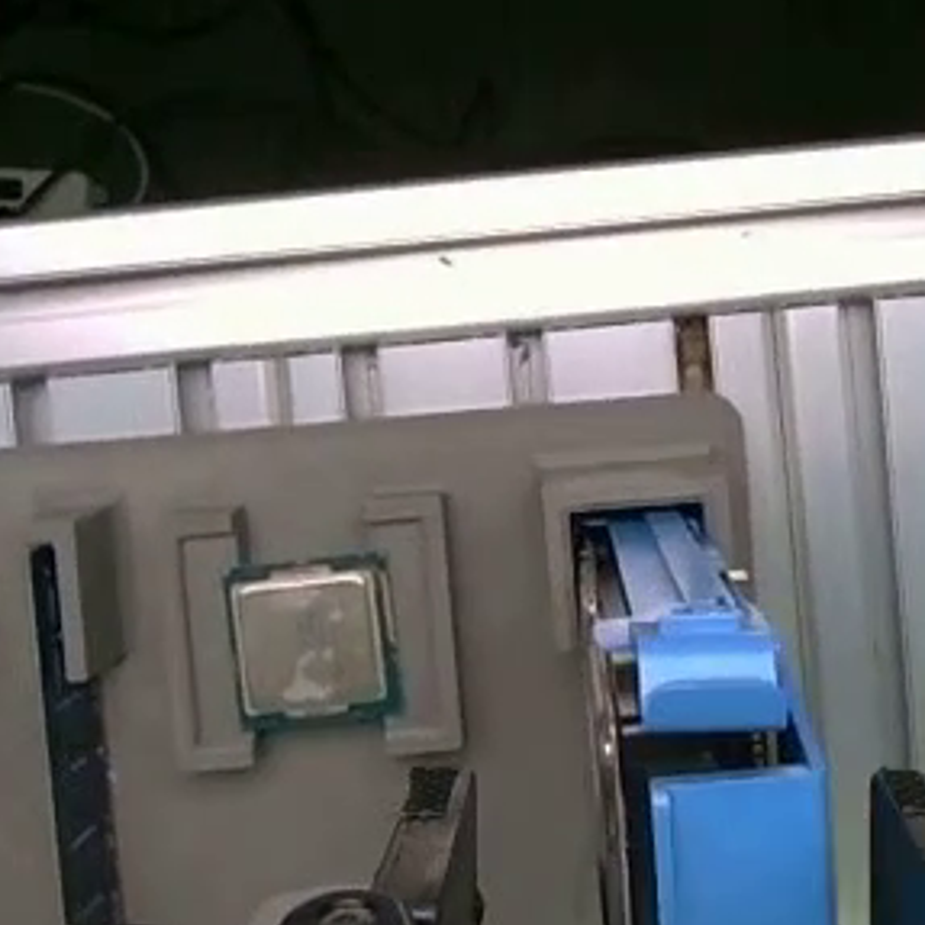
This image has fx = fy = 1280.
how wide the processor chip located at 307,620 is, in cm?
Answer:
Maybe 3.4 cm.
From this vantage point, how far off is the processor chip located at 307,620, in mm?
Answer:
Depth: 286 mm.
